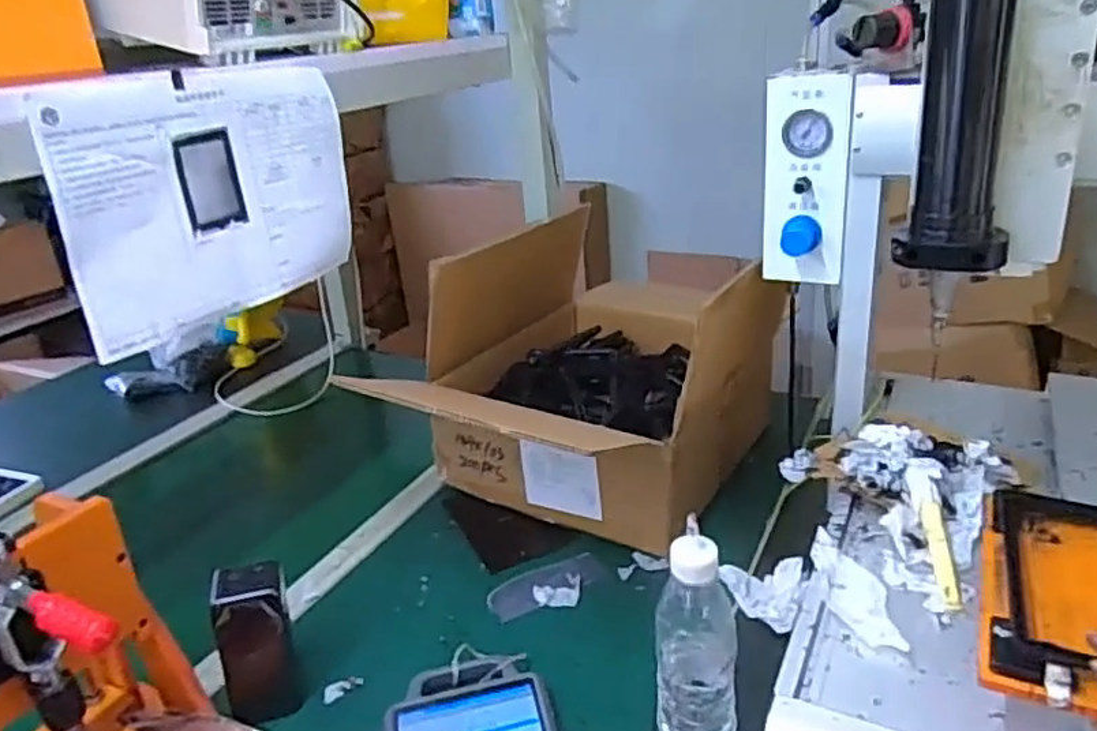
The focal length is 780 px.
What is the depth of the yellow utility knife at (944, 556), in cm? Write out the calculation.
Opposite edges: (927, 501), (954, 612)
Physical size across the view ≈ 8.7 cm
Size in the image = √((954 − 927)² + (612 − 501)²) = 114 px
Distance from the camera = focal length × physical size / size in the image = 780 × 8.7 / 114 = 59.5 cm
